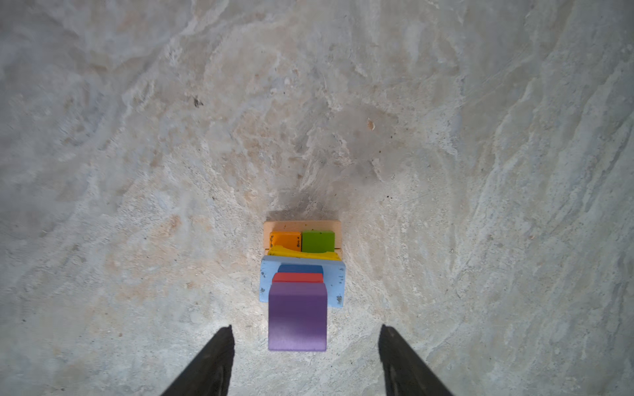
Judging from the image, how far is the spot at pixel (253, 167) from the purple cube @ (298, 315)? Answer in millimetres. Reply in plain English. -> About 155 mm.
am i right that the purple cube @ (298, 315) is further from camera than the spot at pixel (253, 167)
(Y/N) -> N
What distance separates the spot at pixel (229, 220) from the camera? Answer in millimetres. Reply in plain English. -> About 229 mm.
